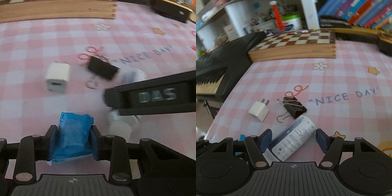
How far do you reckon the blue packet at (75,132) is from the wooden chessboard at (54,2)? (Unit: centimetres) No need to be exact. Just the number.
28
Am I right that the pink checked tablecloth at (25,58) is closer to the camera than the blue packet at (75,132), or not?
No.
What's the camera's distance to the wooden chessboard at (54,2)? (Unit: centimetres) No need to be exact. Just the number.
29
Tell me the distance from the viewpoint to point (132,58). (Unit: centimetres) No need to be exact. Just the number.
26
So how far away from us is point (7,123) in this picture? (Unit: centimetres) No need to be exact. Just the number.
16
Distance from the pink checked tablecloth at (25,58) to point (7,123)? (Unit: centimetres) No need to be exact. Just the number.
11
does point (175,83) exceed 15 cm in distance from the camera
No.
